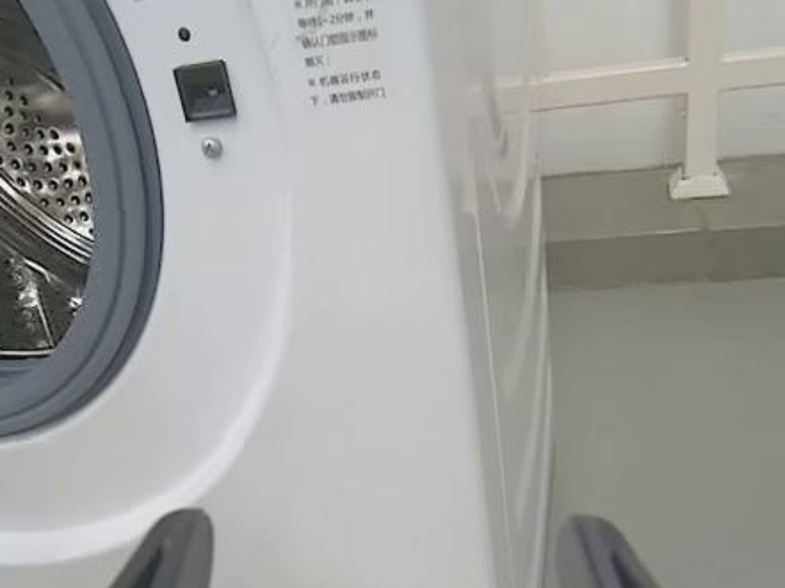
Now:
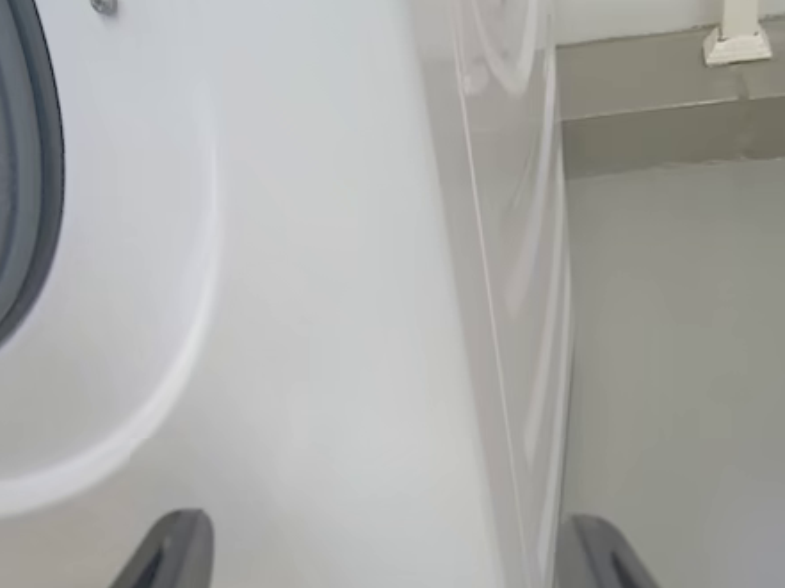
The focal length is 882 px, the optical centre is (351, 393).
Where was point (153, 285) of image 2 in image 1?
[221, 365]
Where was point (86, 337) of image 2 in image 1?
[156, 406]
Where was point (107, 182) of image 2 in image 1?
[194, 281]
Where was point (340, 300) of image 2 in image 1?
[377, 380]
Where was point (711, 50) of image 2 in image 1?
[675, 187]
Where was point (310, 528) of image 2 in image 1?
[334, 576]
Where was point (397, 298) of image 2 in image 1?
[423, 380]
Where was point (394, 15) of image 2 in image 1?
[435, 171]
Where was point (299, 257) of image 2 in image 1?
[347, 345]
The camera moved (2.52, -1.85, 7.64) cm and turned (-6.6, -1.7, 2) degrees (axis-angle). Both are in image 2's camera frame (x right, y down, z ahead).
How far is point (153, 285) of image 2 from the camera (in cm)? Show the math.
Same point in image 1: (221, 365)
Lens distortion: small
Corrected for the turn = (221, 365) rotated by (6.6, 1.7, -2) degrees = (244, 267)
Parallax in x = 244 - 153 = 91 px
Pixels from centre = 244 - 351 = -107 px
Depth = (focal length · move right - pixels from centre · move ahead) / parallax = (882 · 2.52 - (-107) · 7.64) / 91 = (2222.64 - (-817.48)) / 91 = 3040.12 / 91 = 33.4 cm
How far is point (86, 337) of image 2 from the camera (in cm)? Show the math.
Same point in image 1: (156, 406)
Lens distortion: small
Corrected for the turn = (156, 406) rotated by (6.6, 1.7, -2) degrees = (181, 311)
Parallax in x = 181 - 86 = 95 px
Pixels from centre = 181 - 351 = -170 px
Depth = (focal length · move right - pixels from centre · move ahead) / parallax = (882 · 2.52 - (-170) · 7.64) / 95 = (2222.64 - (-1298.8)) / 95 = 3521.44 / 95 = 37.1 cm
